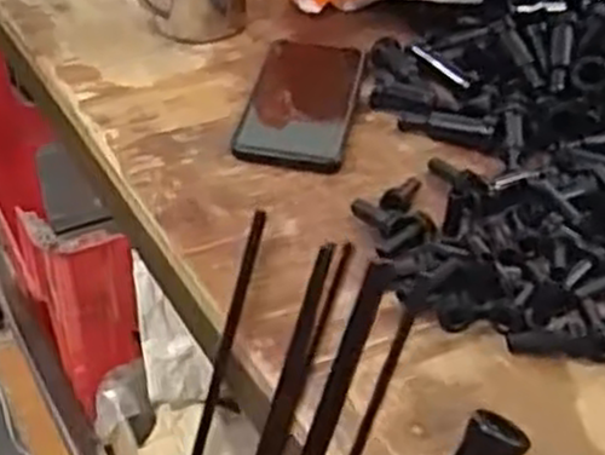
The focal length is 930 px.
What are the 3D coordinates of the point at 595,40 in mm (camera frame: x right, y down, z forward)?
(205, -132, 678)

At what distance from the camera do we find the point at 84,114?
0.646 metres

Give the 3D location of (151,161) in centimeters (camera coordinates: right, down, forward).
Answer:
(-10.0, -4.4, 60.7)

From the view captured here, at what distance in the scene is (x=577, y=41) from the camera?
681mm

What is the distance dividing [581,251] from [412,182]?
10.9 centimetres

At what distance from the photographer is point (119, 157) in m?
0.609

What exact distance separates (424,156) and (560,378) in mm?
197

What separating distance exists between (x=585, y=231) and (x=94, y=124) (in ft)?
1.065

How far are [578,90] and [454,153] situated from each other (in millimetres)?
92

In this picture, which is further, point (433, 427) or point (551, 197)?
point (551, 197)

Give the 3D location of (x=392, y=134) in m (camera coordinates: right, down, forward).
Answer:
(0.061, -0.064, 0.649)

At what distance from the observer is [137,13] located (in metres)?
0.757

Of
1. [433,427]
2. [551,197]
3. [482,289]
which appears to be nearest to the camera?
[433,427]

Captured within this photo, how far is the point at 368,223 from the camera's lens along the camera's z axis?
558 millimetres

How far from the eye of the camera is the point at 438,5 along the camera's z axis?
741 millimetres

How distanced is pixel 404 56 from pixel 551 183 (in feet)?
0.555

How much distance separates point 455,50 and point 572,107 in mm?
116

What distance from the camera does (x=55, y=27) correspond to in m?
0.734

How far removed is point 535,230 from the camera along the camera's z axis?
55.4 centimetres

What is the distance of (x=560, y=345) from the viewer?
49.3cm

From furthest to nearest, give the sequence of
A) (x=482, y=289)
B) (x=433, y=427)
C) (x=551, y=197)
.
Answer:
(x=551, y=197) → (x=482, y=289) → (x=433, y=427)
